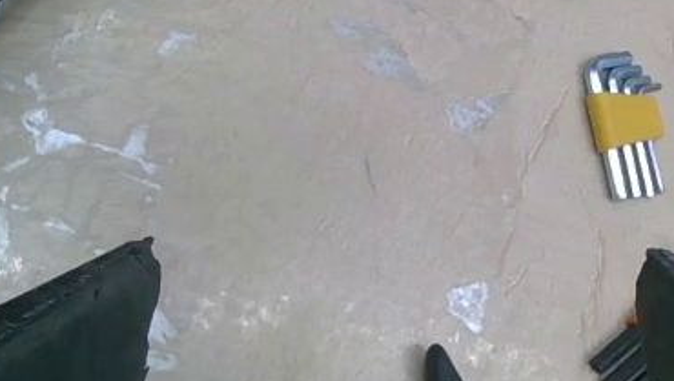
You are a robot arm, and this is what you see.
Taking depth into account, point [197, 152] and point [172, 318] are 5.2 centimetres apart.
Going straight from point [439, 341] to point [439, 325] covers 0.5 centimetres.
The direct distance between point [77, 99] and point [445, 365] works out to 14.3 centimetres.
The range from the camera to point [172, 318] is 24.9 centimetres.
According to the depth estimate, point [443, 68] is 28.8 centimetres from the camera.
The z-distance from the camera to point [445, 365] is 25.6 centimetres.
